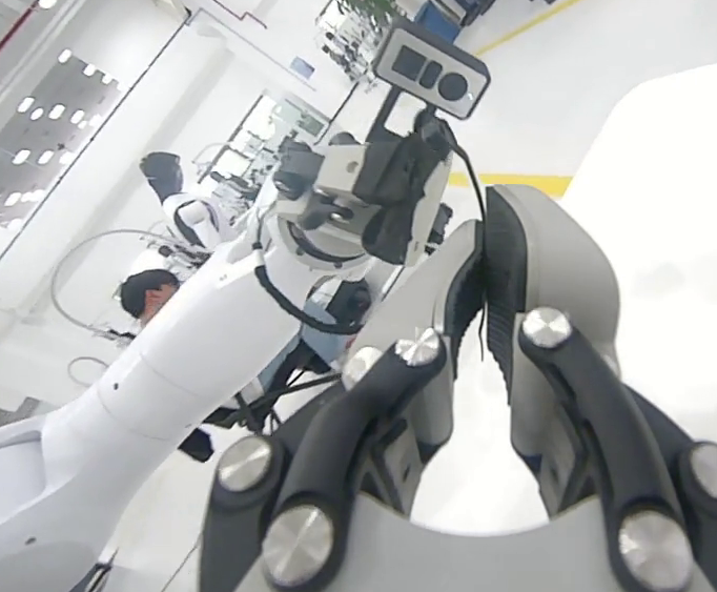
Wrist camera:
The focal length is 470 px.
Query: What distance is point x=271, y=43 from the camera at?
A. 636 cm
B. 384 cm
Result: A. 636 cm
Query: does the camera sit more than 70 cm from point x=159, y=442
A. Yes
B. No
Result: B. No
Query: What distance separates point x=69, y=572 from point x=25, y=183?
A. 714 cm
B. 1175 cm
Result: A. 714 cm
